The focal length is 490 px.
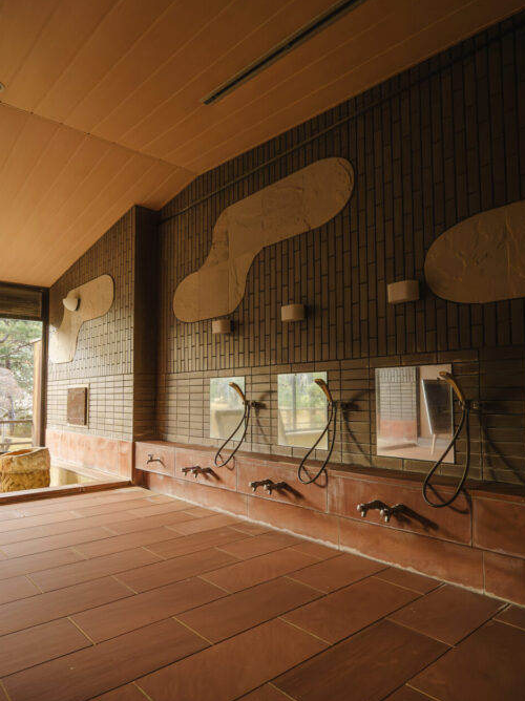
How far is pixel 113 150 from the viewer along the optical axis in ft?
14.2

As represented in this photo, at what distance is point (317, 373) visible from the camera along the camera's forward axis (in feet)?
10.8

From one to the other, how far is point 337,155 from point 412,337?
1.42 m

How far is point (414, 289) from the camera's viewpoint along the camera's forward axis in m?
2.66

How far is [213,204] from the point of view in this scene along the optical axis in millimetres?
4494

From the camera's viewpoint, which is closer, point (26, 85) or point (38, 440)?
point (26, 85)

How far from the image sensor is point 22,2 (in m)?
2.77

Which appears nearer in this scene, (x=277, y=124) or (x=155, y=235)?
(x=277, y=124)

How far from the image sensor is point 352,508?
8.98 feet

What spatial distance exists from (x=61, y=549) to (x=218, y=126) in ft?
10.3

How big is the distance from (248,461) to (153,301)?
2363mm

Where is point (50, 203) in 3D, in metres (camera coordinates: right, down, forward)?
(-2.06, -1.44, 5.07)

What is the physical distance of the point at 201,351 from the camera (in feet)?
14.7

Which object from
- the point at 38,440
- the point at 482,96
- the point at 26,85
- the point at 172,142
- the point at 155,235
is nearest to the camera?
the point at 482,96

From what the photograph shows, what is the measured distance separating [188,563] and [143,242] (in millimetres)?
3490

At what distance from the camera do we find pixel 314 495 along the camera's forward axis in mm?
2959

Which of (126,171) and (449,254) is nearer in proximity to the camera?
(449,254)

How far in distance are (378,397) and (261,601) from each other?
1328 millimetres

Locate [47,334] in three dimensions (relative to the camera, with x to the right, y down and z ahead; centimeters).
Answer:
(-294, -21, 708)

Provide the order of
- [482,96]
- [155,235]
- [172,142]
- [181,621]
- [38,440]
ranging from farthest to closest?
[38,440] > [155,235] > [172,142] > [482,96] > [181,621]

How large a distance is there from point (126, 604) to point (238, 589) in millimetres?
492

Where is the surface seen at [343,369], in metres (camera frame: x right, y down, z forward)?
(0.53, 0.13, 3.12)

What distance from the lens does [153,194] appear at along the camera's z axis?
5022 millimetres
